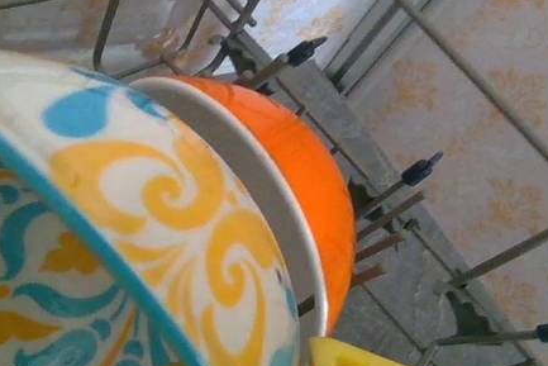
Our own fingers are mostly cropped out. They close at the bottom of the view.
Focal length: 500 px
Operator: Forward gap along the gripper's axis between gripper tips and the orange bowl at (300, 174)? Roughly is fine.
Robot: Around 6 centimeters
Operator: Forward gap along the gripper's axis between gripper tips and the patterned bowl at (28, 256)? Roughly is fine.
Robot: Around 4 centimeters
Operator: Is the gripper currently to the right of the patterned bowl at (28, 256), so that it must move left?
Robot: Yes
